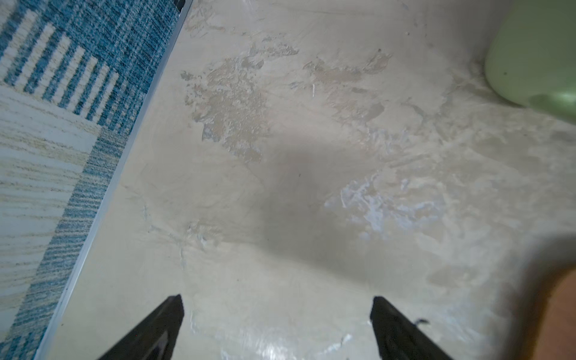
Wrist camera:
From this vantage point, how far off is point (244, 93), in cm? 20.4 centimetres
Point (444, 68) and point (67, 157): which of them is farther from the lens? Point (67, 157)
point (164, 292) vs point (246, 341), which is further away Point (164, 292)
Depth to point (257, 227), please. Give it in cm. 17.1 centimetres
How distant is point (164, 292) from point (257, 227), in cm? 10.2 centimetres
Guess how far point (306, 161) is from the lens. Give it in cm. 17.2 centimetres
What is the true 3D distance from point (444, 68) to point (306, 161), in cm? 12.8 centimetres
